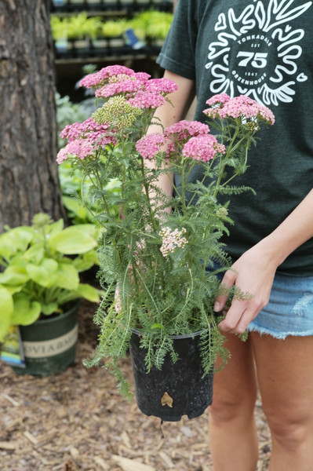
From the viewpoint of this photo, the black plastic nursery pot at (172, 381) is 1.41 meters away.
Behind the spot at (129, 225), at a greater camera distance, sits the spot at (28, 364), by 1.08 meters.
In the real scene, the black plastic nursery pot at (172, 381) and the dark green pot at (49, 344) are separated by 1.03 meters, point to point.
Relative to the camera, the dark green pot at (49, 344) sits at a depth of 2.38 meters.
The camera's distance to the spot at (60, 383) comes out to 2.40 meters.
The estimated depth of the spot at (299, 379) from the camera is 1.52 meters.
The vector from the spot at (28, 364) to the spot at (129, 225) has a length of 1.21 meters.
